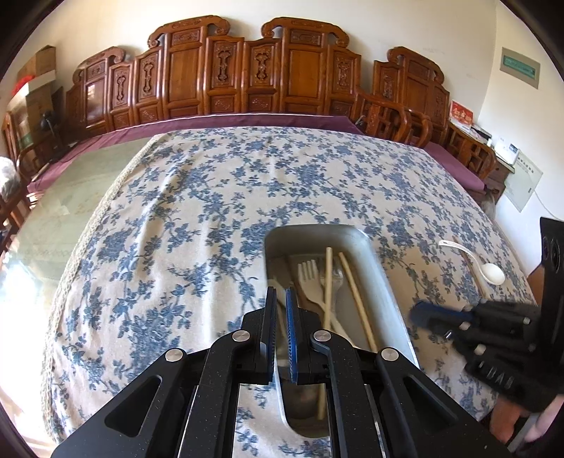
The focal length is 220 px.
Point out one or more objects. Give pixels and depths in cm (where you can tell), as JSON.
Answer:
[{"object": "white spoon", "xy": [488, 270]}, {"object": "brown chopstick", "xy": [468, 261]}, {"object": "metal tray", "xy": [365, 264], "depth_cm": 24.3}]

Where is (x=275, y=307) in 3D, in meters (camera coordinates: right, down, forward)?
(-0.003, 0.034, 0.104)

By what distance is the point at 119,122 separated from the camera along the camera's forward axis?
963mm

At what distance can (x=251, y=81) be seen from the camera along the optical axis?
3.229 ft

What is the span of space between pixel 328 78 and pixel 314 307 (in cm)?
130.2

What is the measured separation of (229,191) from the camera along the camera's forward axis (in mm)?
360

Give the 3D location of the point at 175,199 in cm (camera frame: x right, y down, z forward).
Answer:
(-18.4, -7.0, 33.9)

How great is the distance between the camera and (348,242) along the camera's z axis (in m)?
0.262

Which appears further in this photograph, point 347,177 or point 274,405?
point 347,177

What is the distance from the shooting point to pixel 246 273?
0.839ft

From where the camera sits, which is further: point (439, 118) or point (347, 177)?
point (439, 118)

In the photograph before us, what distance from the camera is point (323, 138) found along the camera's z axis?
0.572 meters

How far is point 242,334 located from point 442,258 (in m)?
0.368

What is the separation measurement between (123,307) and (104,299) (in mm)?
37

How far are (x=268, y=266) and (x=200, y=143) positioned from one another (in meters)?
0.402

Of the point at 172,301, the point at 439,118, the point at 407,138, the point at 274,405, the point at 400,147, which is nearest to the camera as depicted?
the point at 274,405

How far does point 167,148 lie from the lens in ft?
1.503

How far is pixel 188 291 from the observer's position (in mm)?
231
